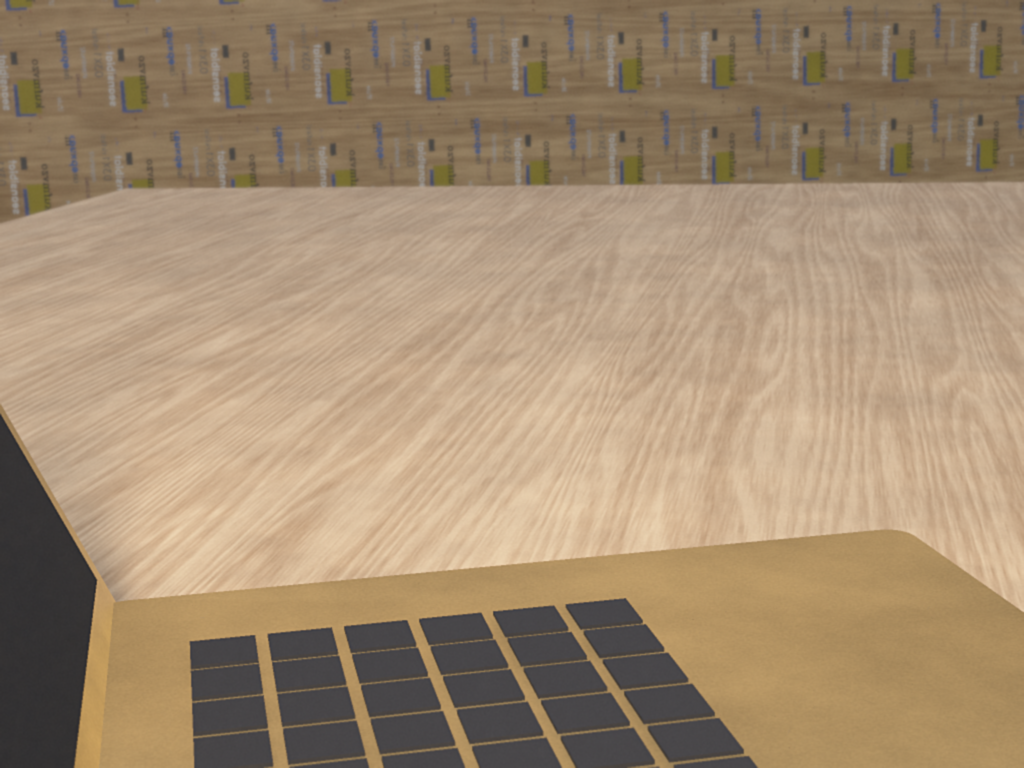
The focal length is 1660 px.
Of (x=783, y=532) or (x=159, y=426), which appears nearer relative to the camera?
(x=783, y=532)

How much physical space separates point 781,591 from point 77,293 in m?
0.66

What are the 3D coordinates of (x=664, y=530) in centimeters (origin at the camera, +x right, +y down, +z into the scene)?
(4.8, 4.6, 52.5)

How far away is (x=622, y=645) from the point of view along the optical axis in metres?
0.40

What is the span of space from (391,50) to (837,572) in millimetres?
2794

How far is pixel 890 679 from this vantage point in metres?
0.38

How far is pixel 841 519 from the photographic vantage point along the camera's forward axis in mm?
530

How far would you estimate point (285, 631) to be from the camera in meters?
0.42

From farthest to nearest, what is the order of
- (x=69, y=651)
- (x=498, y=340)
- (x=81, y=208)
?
(x=81, y=208) > (x=498, y=340) > (x=69, y=651)

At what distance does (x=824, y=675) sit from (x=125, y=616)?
0.586 ft

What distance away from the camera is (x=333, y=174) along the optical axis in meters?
3.17

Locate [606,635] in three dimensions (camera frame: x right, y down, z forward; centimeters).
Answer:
(2.3, 6.1, 40.5)

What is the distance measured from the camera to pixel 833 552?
46.3 centimetres

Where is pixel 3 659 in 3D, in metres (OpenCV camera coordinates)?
(-0.096, 0.052, 0.314)

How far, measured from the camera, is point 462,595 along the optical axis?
17.24 inches

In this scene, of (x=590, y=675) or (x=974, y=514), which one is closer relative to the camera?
(x=590, y=675)

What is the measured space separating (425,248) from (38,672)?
2.700ft

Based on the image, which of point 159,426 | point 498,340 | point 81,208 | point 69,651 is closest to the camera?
point 69,651

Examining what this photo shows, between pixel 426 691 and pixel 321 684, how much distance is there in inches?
0.99

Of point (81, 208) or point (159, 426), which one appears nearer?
point (159, 426)

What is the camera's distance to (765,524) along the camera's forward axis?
20.77 inches

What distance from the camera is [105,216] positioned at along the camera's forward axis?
137.1 cm

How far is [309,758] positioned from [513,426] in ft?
1.06
